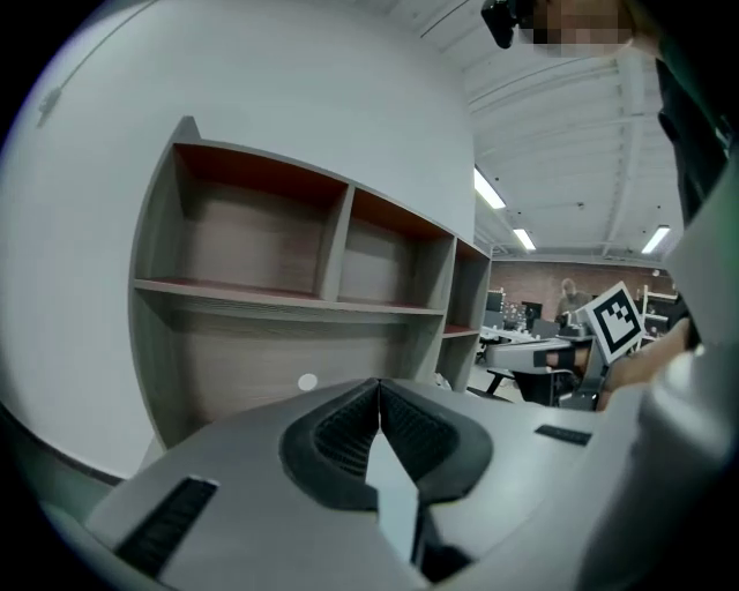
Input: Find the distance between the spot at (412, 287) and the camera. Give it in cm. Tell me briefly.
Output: The z-distance from the camera to the spot at (412, 287) is 55.1 centimeters.
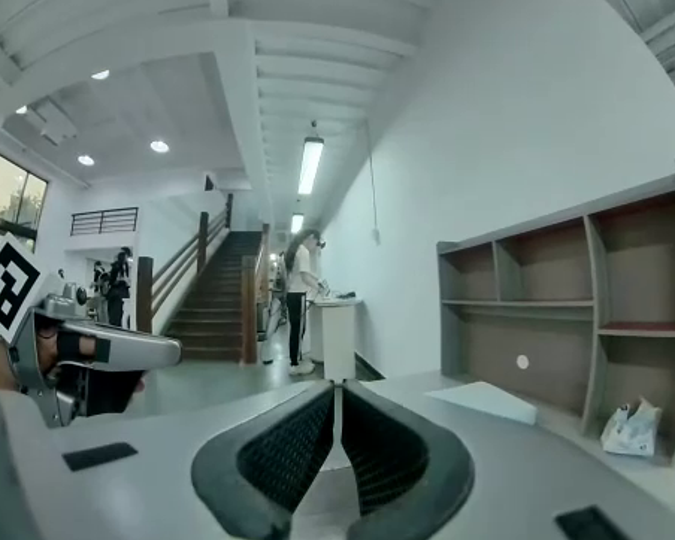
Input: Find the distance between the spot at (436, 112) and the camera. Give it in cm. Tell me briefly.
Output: The z-distance from the camera to the spot at (436, 112) is 107.8 centimeters.
